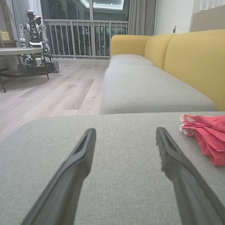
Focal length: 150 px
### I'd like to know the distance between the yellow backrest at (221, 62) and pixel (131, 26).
I get 10.7 feet.

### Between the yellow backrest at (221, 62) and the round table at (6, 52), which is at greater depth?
The round table sits farther back.

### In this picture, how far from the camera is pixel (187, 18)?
Somewhere near 6.0 feet.

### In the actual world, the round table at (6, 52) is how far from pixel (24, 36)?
I'd say 3.1 feet.

